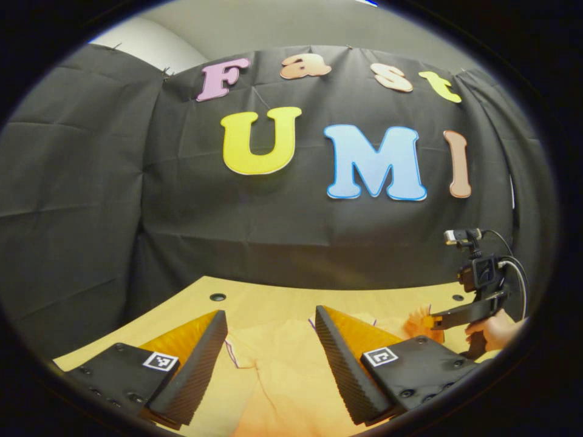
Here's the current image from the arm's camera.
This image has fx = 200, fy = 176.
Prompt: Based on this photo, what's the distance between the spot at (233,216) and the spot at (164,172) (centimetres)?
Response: 35.2 cm

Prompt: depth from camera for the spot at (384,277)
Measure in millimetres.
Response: 493 mm

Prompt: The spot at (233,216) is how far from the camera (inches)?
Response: 22.0 in

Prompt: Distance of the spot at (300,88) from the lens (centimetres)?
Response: 47.9 cm

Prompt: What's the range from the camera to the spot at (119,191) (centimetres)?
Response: 49.6 cm

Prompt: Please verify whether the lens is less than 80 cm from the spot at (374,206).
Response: yes

